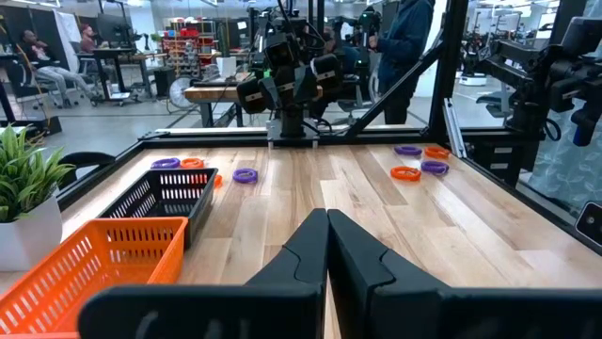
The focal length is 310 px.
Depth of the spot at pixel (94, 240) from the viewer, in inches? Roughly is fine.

13 inches

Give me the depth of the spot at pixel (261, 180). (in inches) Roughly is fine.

22 inches

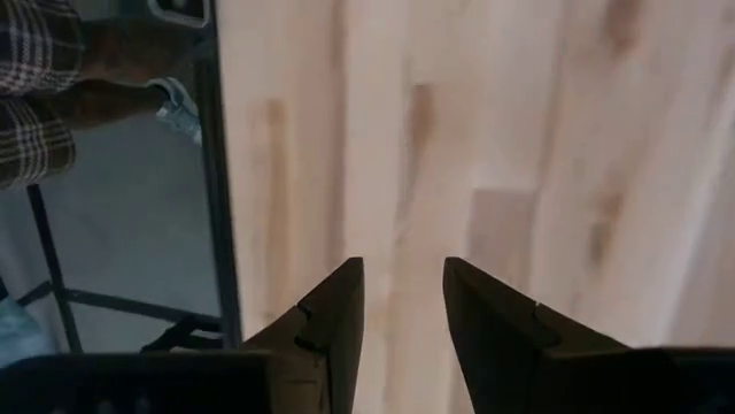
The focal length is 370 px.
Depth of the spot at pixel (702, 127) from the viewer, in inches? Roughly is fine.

8 inches

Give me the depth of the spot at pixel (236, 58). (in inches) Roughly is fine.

10 inches

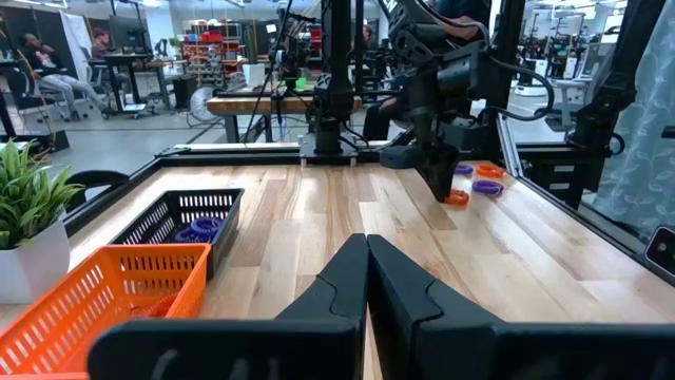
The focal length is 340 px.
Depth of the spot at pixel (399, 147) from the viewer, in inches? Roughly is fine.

21 inches

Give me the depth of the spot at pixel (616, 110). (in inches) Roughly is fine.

29 inches

